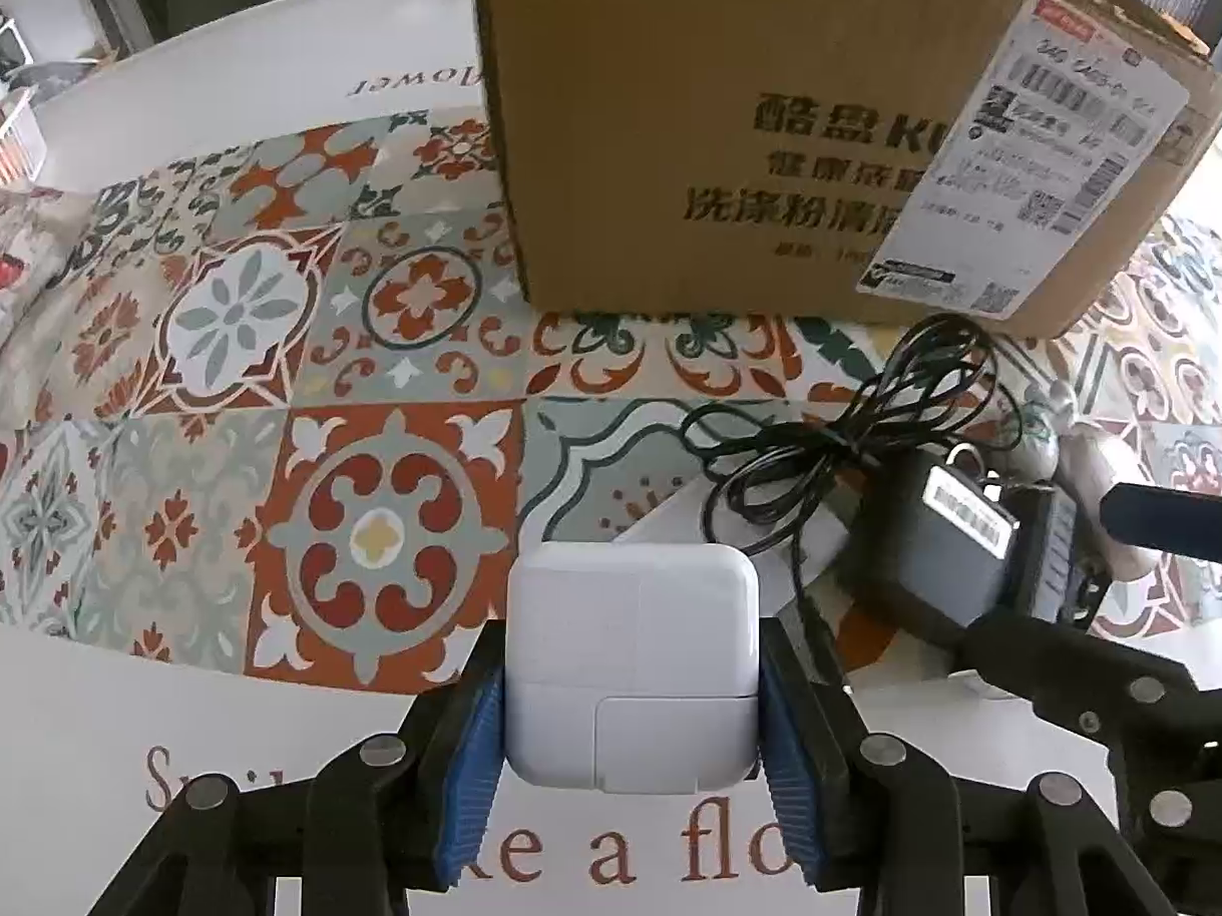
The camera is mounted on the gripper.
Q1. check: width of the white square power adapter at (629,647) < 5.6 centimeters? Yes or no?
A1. yes

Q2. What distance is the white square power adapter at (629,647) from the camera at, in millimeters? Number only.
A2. 100

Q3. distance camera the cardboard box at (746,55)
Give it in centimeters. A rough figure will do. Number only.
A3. 12

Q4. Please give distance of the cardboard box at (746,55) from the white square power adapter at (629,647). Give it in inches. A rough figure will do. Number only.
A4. 5

